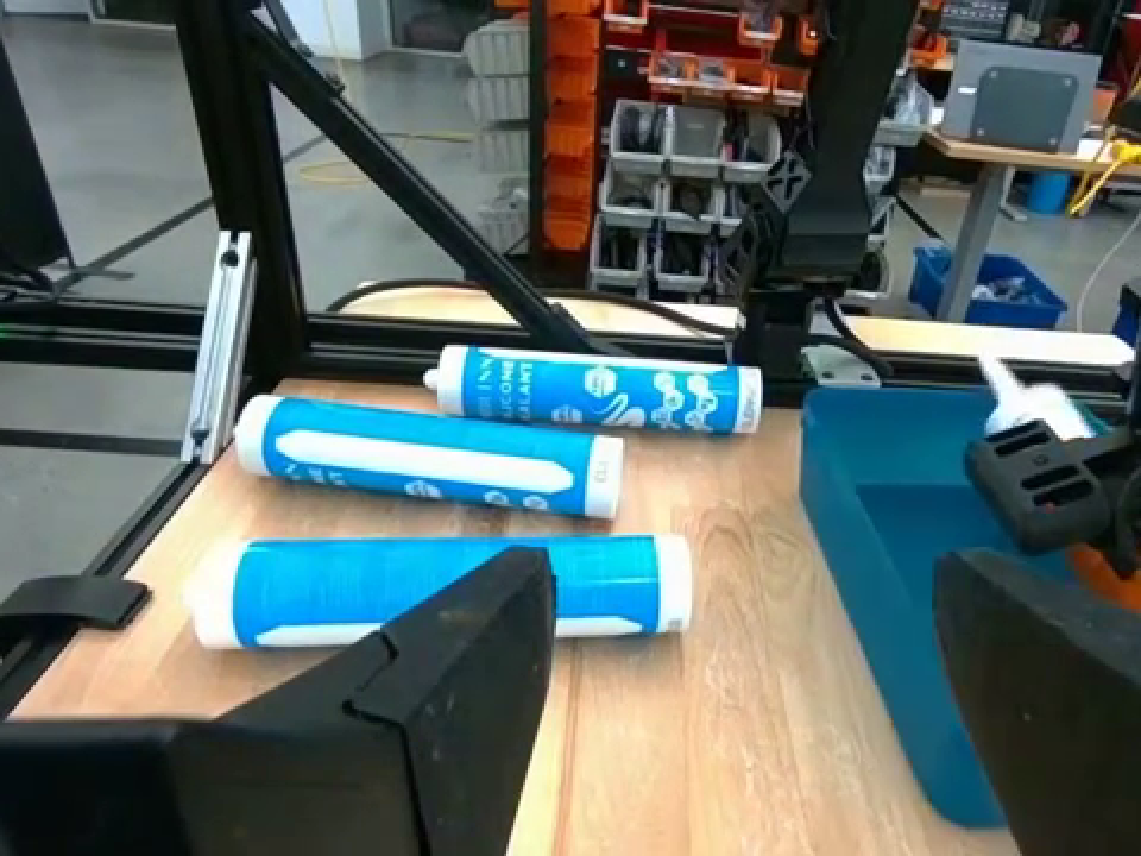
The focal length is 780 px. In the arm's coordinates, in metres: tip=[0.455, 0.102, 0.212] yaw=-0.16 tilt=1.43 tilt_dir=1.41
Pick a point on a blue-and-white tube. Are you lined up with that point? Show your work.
Blue-and-white tube: at (336, 443)
Going straight down, the gripper lands: below the picture
Error right in the picture ≈ -0.185 m
Error up in the picture ≈ 0.277 m
Picture right, in the arm's axes = (cos(yaw), sin(yaw)) = (cos(-0.16), sin(-0.16)) = (0.987, -0.159)
Picture up, in the arm's axes = (-sin(yaw), cos(yaw)) = (0.159, 0.987)
Move = error right × picture right + error up × picture up = -0.185 × (0.987, -0.159) + 0.277 × (0.159, 0.987) = (-0.139, 0.303) m
Target = tip + move = (0.455, 0.102) + (-0.139, 0.303) = (0.316, 0.405) m
Distance to move = √((-0.139)² + 0.303²) = 0.333 m
Lined up (within 0.02 m)? 0.333 ≥ 0.02, so no
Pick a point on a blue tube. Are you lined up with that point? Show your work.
Blue tube: at (493, 381)
Going straight down, the gripper lands: below the picture
Error right in the picture ≈ -0.117 m
Error up in the picture ≈ 0.363 m
Picture right, in the arm's axes = (cos(yaw), sin(yaw)) = (cos(-0.16), sin(-0.16)) = (0.987, -0.159)
Picture up, in the arm's axes = (-sin(yaw), cos(yaw)) = (0.159, 0.987)
Move = error right × picture right + error up × picture up = -0.117 × (0.987, -0.159) + 0.363 × (0.159, 0.987) = (-0.058, 0.377) m
Target = tip + move = (0.455, 0.102) + (-0.058, 0.377) = (0.397, 0.479) m
Distance to move = √((-0.058)² + 0.377²) = 0.381 m
Lined up (within 0.02 m)? 0.381 ≥ 0.02, so no
